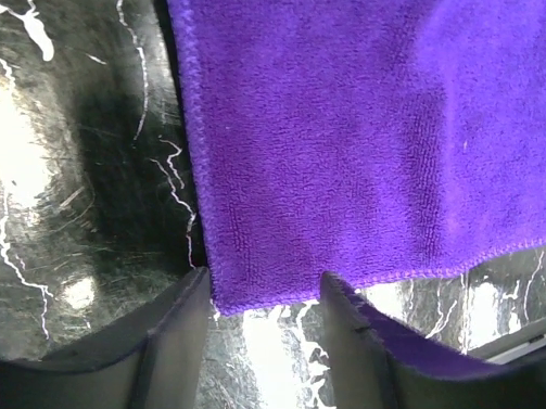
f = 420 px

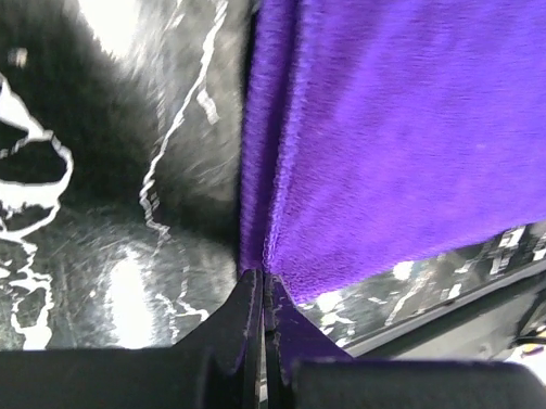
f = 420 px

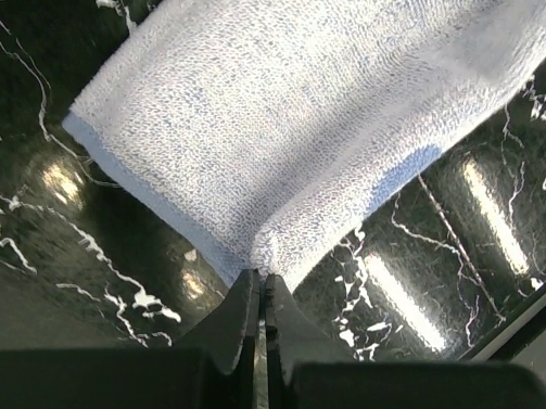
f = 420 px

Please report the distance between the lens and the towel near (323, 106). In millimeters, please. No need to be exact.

168

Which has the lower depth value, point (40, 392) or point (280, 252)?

point (40, 392)

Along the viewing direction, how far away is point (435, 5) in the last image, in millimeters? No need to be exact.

169

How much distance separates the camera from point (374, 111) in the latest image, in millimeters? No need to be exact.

160

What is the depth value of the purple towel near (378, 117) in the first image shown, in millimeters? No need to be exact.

148

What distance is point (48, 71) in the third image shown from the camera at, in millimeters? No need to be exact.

158

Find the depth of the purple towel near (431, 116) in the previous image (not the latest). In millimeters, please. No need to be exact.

161

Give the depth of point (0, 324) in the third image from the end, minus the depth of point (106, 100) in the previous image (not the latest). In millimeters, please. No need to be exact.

28

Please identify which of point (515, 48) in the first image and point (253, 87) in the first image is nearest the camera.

point (253, 87) in the first image

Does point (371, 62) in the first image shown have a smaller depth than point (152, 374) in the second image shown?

No.

